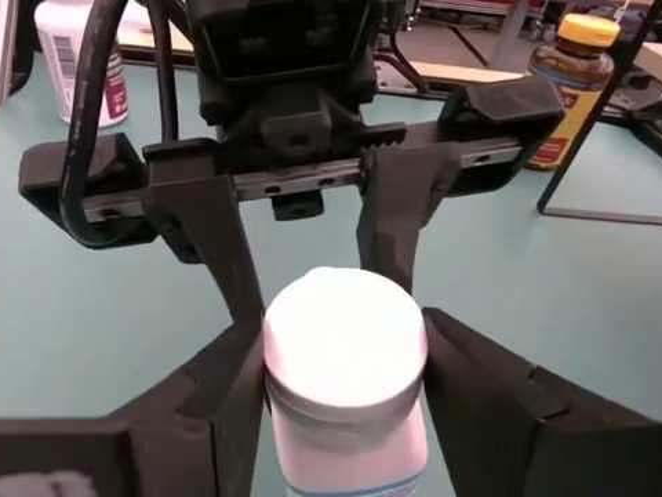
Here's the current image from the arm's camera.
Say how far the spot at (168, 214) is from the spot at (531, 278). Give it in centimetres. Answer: Roughly 29 centimeters.
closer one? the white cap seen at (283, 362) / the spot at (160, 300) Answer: The white cap seen at (283, 362).
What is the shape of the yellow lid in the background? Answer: The yellow lid is round, like a short cylinder.
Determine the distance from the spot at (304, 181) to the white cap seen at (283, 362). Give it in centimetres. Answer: Roughly 8 centimeters.
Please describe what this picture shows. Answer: A white bottle is held between dark gripper fingers over a pale blue-green surface, with another black robotic gripper reaching towards it and two more bottles standing in the background.
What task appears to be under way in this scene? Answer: Two robotic grippers appear to be handling a white bottle together, possibly to open it or pass it between them.
